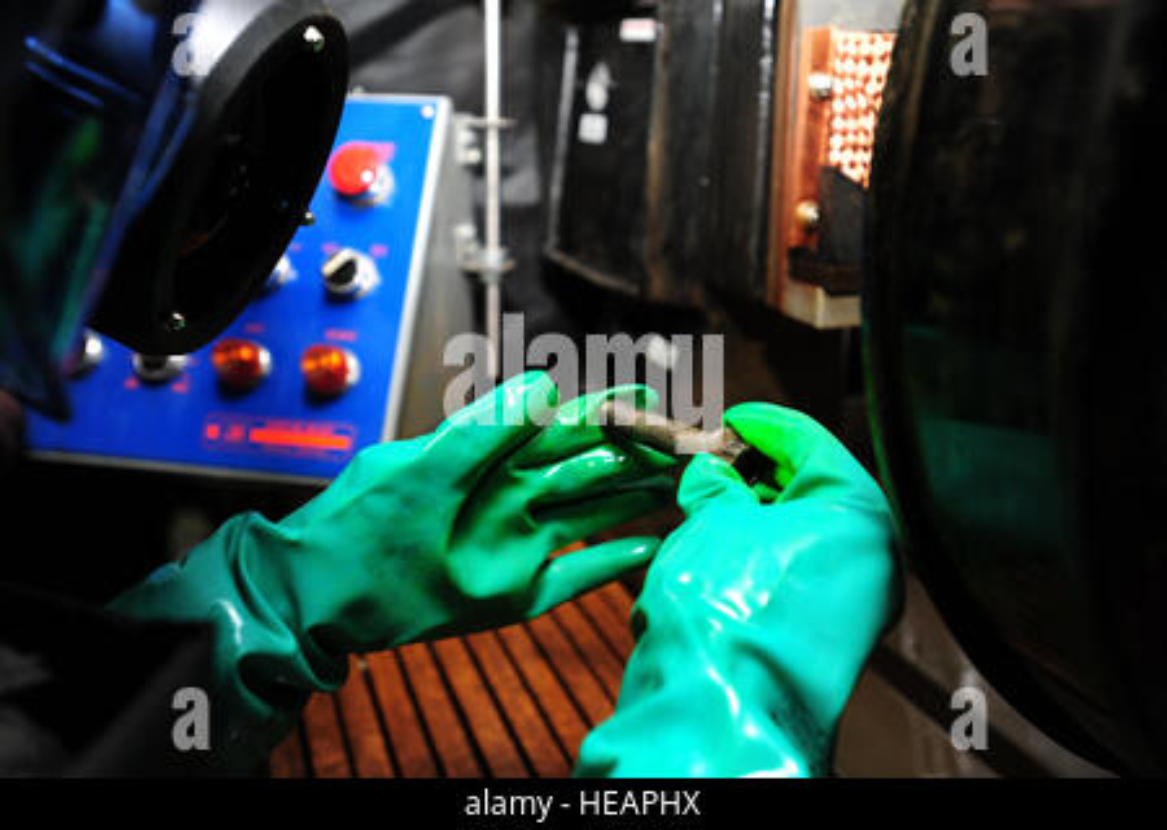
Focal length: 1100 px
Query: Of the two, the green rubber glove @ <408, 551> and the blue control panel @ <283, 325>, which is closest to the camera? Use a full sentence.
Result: Between the green rubber glove @ <408, 551> and the blue control panel @ <283, 325>, the lens is nearest to the green rubber glove.
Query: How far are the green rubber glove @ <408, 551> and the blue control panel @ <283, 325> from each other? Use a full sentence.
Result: Taking depth into account, the green rubber glove @ <408, 551> and the blue control panel @ <283, 325> are 31.6cm apart.
